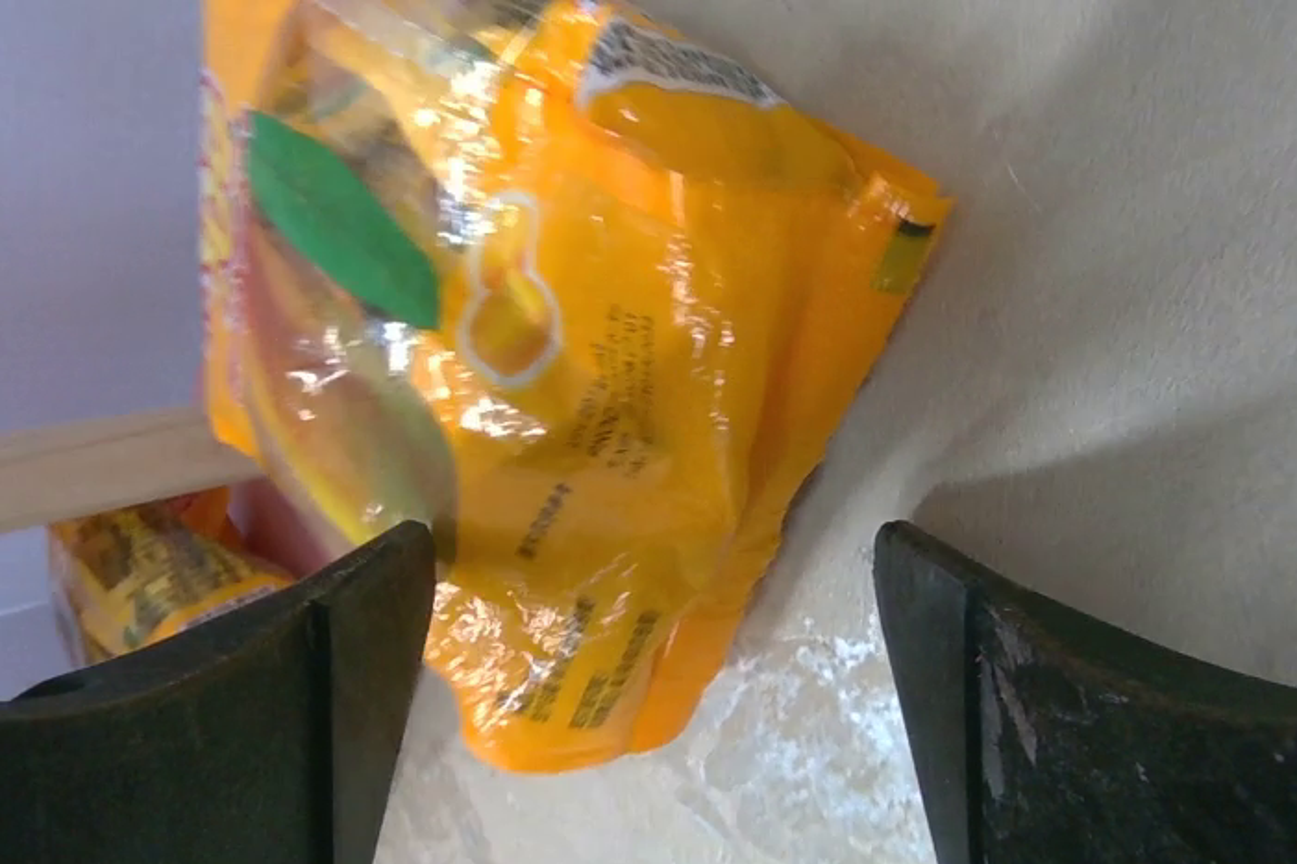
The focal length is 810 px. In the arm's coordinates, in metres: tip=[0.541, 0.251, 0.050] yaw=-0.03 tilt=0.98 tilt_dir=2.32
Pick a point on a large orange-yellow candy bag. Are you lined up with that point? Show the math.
Large orange-yellow candy bag: pixel (563, 263)
Spot straight below the gripper: (653, 538)
Error right in the image ≈ -0.001 m
Error up in the image ≈ 0.050 m
Image right, in the arm's axes = (cos(yaw), sin(yaw)) = (cos(-0.03), sin(-0.03)) = (1.000, -0.030)
Image up, in the arm's axes = (-sin(yaw), cos(yaw)) = (0.030, 1.000)
Move = error right × image right + error up × image up = -0.001 × (1.000, -0.030) + 0.050 × (0.030, 1.000) = (0.001, 0.050) m
New position = tip + move = (0.541, 0.251) + (0.001, 0.050) = (0.542, 0.301) m
Distance to move = √(0.001² + 0.050²) = 0.050 m
Lined up (within 0.02 m)? 0.050 ≥ 0.02, so no
